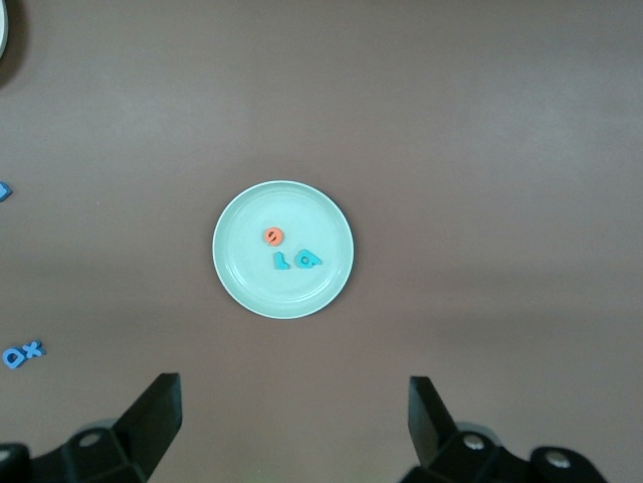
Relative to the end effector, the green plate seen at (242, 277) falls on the left.
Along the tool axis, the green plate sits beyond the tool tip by 16.0 inches.
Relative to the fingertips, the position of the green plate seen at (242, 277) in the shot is higher.
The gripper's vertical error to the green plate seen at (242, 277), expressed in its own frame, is 1.5 inches down.
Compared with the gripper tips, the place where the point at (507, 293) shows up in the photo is higher.
